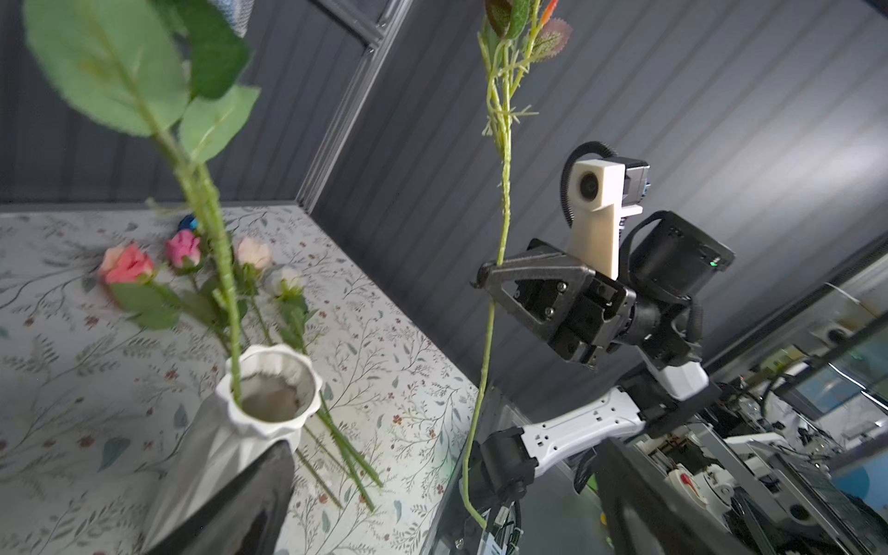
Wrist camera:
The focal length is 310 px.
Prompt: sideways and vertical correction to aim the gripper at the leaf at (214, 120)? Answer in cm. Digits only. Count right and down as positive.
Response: -9.8, -8.5

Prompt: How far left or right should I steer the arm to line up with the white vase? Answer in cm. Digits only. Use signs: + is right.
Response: -14.6

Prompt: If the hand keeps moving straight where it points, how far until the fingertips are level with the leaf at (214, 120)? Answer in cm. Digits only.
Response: 8.9

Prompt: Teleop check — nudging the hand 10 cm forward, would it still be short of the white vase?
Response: No.

